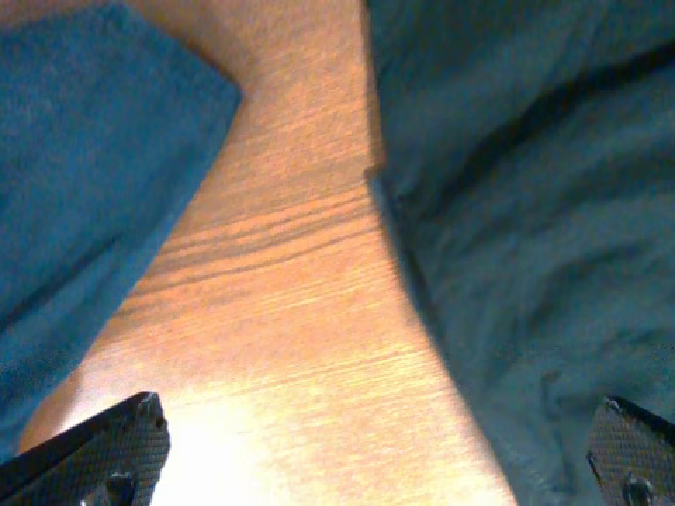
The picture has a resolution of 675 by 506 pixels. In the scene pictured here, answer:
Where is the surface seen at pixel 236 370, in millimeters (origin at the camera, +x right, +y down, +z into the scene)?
(-61, 72, 286)

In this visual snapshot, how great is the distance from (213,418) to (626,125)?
11.09 inches

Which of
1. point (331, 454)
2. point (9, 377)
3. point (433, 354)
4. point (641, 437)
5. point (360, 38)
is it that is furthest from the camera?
point (9, 377)

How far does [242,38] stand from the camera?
0.246 metres

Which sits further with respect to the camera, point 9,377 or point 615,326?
point 9,377

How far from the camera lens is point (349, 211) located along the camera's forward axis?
25.3 centimetres

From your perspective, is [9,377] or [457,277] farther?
[9,377]

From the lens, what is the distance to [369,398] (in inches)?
10.76

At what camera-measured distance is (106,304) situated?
0.292m

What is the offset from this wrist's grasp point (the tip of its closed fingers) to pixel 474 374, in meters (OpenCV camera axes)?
(0.058, 0.024, 0.120)

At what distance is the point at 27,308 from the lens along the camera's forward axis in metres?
0.299

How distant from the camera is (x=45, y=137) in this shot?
0.894ft

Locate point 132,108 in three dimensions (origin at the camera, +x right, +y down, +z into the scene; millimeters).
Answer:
(-112, -80, 262)

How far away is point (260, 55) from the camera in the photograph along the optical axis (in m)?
0.246

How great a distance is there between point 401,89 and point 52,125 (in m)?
0.198

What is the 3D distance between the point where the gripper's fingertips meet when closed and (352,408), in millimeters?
192

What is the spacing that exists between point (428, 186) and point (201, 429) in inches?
8.32

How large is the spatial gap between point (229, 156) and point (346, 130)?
0.068 m

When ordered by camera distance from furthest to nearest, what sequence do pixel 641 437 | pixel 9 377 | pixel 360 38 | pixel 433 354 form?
pixel 9 377, pixel 433 354, pixel 360 38, pixel 641 437

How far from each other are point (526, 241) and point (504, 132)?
5.2cm

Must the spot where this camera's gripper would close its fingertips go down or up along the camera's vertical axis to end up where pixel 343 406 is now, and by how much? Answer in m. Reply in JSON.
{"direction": "down", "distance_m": 0.059}

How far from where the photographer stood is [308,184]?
0.835 feet

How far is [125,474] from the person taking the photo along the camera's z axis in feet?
0.278

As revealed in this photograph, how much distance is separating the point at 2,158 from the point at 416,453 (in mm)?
299

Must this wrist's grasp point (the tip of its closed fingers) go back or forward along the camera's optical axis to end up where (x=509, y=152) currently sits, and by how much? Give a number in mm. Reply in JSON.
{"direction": "forward", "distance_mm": 108}

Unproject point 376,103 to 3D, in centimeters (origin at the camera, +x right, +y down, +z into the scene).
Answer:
(2.1, -7.9, 23.9)

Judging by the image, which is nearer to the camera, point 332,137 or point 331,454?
point 332,137
